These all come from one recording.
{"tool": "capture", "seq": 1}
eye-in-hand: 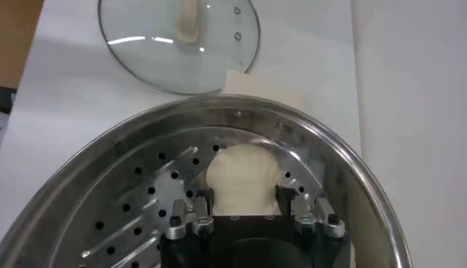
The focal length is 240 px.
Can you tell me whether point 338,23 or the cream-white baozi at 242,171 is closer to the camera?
The cream-white baozi at 242,171 is closer.
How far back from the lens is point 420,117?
It's 18.7 inches away.
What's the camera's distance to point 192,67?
The camera is 16.6 inches from point 192,67.
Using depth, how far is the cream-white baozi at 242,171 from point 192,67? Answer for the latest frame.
They're about 9.8 inches apart.
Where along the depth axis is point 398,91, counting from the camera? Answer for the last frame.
Close to 19.1 inches.
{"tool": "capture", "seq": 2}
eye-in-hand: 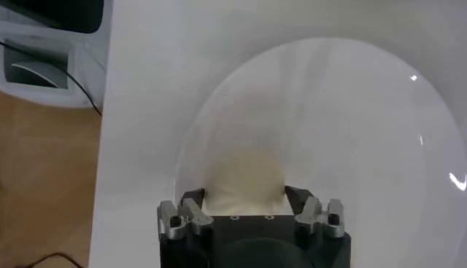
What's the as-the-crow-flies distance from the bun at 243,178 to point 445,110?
Close to 8.8 inches.
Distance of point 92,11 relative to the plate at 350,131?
Looks like 30.7 inches.
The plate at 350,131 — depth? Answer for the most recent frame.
10.1 inches or so.
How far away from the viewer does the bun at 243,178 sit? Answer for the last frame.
It's roughly 10.1 inches from the lens.
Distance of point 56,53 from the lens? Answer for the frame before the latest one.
I'd estimate 14.3 inches.
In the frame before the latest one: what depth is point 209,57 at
That's 17.1 inches.
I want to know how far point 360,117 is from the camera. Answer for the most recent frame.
I'd estimate 10.1 inches.
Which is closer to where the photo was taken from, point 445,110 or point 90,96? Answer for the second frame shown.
Point 445,110, I think.
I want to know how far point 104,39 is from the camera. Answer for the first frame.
Maybe 15.4 inches.
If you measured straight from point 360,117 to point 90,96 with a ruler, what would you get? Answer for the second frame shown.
The distance is about 30.3 inches.
